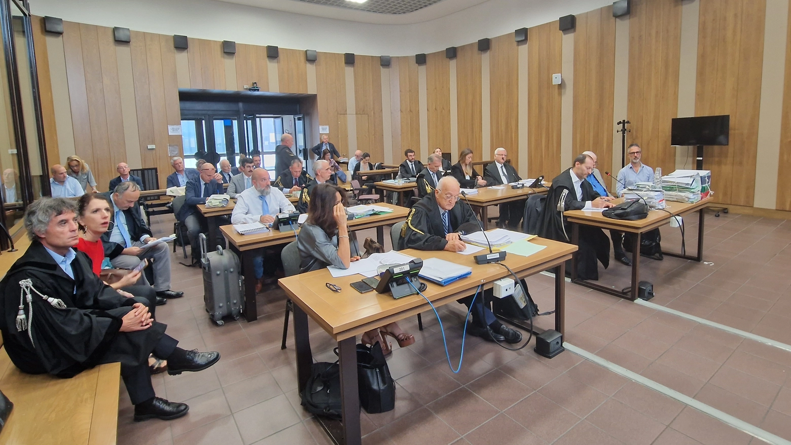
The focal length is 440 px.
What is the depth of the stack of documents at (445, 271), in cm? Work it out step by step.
Edge pixels: (423, 260), (471, 274)
Actual size ≈ 25.3 cm
Apparent size = √((471 - 423)² + (274 - 260)²) = 50 px
Distance = focal length · actual size / apparent size = 440 · 25.3 / 50 = 222.6 cm
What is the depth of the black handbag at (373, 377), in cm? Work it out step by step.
Edge pixels: (372, 344), (379, 413)
Actual size ≈ 35.2 cm
Apparent size = √((379 - 372)² + (413 - 344)²) = 69 px
Distance = focal length · actual size / apparent size = 440 · 35.2 / 69 = 224.5 cm
